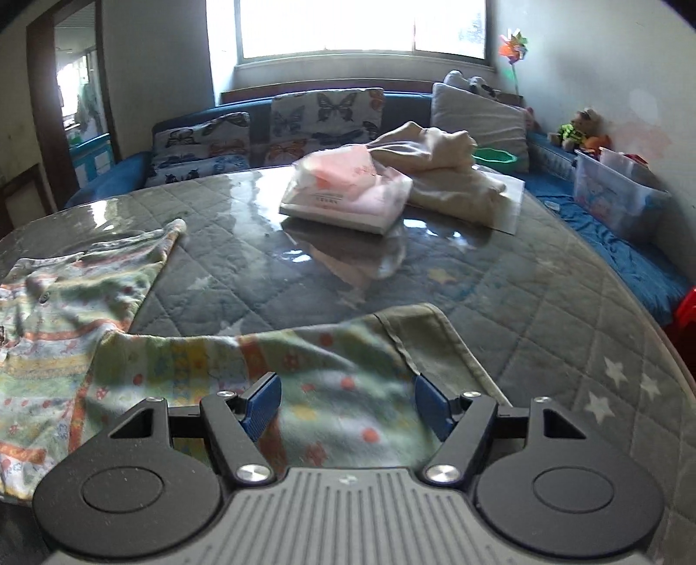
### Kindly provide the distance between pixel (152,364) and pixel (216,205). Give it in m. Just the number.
0.28

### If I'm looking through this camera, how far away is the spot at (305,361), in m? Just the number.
0.18

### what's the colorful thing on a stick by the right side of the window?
a toy pinwheel

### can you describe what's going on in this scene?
a gripper with blue-tipped fingers is facing a grey surface with a quilted, star-patterned cover, where a striped floral cloth is spread out close by. further back there's a pinkish plastic-wrapped package and a bunched-up beige cloth. behind that is a blue sofa with patterned cushions under a bright window, plus a clear bin and some soft toys on the right.

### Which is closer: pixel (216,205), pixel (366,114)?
pixel (216,205)

